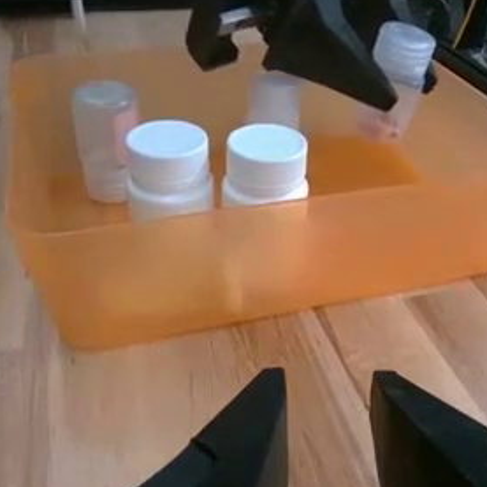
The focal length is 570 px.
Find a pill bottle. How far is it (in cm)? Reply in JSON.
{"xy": [106, 113], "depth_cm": 29.4}
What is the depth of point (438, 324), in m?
0.28
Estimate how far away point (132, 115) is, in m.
0.30
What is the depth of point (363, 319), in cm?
27.4
